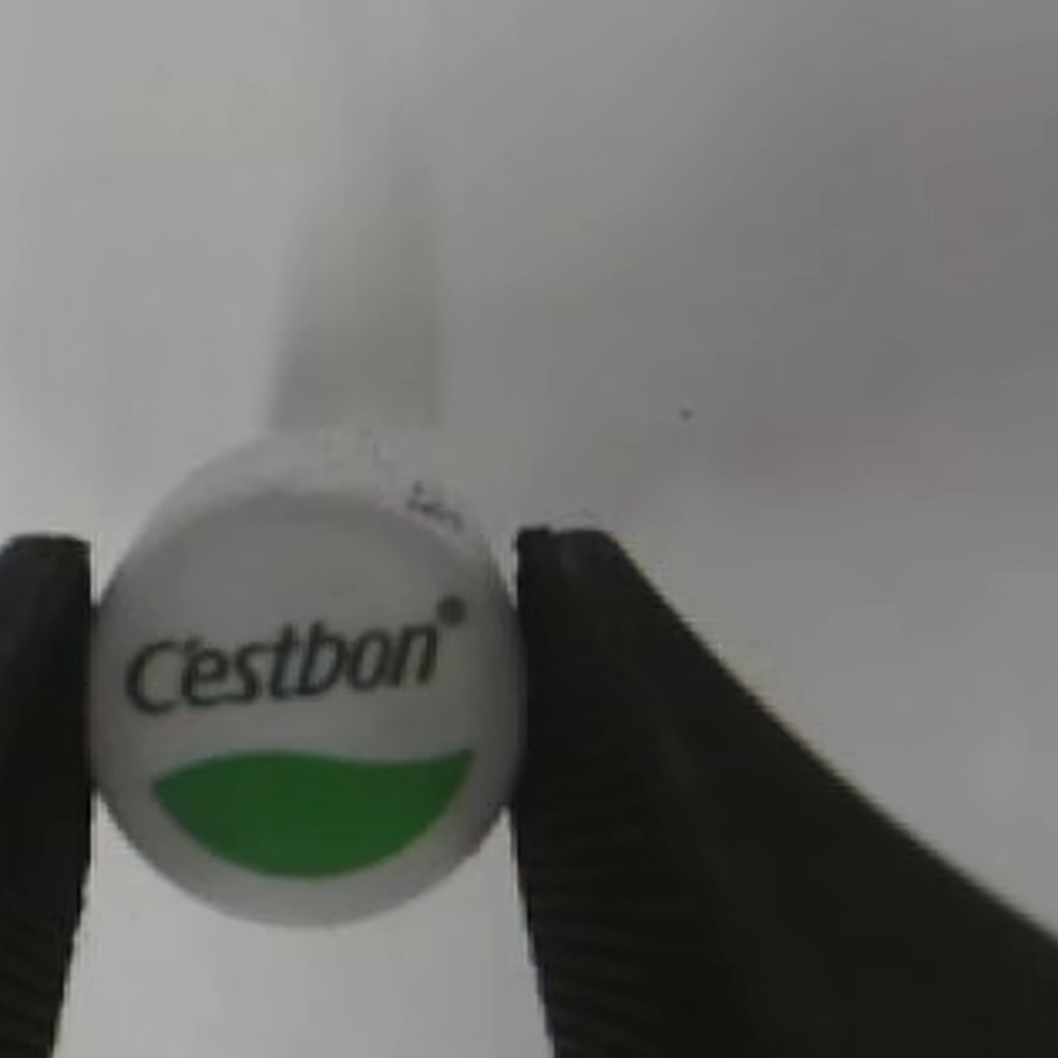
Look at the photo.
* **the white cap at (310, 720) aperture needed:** 2.8cm
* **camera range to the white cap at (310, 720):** 10.8cm
